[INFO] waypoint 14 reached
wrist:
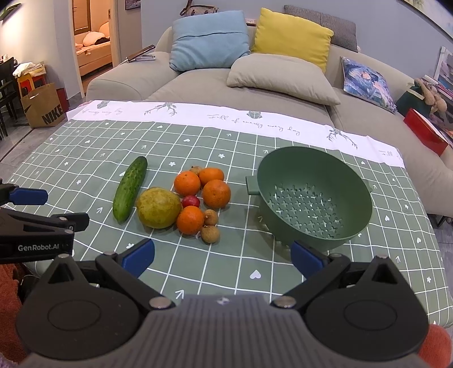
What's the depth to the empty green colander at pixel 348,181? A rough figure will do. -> 33 cm
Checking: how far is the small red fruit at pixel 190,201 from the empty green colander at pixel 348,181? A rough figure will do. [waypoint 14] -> 28 cm
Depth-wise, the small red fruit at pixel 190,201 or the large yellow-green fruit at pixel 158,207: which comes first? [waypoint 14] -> the large yellow-green fruit
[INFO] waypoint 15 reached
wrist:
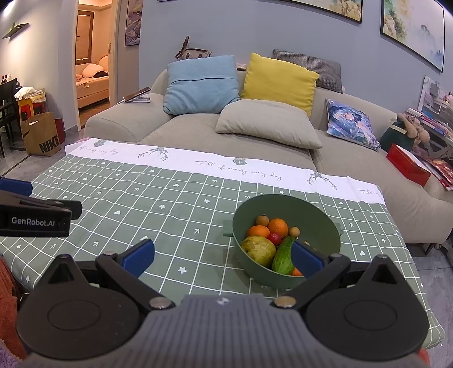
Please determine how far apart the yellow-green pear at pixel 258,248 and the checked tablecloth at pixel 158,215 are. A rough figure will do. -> 24 cm
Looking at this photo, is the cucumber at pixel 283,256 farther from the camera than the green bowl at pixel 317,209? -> no
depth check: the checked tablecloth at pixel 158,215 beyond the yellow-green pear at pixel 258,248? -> yes
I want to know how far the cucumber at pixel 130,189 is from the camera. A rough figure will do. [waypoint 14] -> 34 cm
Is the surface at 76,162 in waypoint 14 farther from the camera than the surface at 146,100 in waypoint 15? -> no
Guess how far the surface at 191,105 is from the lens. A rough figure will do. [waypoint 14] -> 65 cm
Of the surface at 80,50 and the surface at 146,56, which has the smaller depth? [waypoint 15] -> the surface at 146,56
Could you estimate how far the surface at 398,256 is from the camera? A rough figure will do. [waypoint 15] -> 38 cm
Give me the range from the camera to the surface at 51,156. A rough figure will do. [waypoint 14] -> 44 cm
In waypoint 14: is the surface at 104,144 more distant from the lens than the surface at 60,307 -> yes
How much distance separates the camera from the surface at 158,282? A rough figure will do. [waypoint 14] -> 26 cm
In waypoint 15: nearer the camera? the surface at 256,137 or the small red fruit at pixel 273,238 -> the small red fruit at pixel 273,238
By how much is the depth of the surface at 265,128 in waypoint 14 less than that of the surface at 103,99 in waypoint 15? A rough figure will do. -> 264 cm
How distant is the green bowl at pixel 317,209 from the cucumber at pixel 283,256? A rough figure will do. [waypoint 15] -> 15 cm
